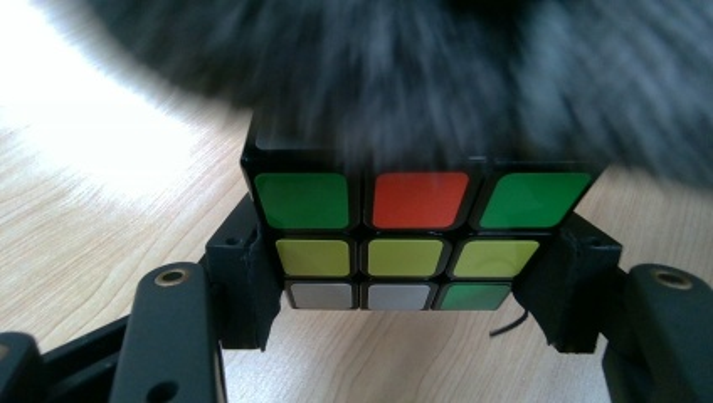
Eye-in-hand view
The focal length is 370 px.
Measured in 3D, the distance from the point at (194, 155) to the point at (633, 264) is 232 millimeters.
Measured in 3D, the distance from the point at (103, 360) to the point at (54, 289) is 144 millimeters.
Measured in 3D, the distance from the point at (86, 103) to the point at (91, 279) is 138 millimeters.
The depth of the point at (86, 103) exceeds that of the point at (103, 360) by 181 millimeters.
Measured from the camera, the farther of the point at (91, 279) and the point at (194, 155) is the point at (194, 155).
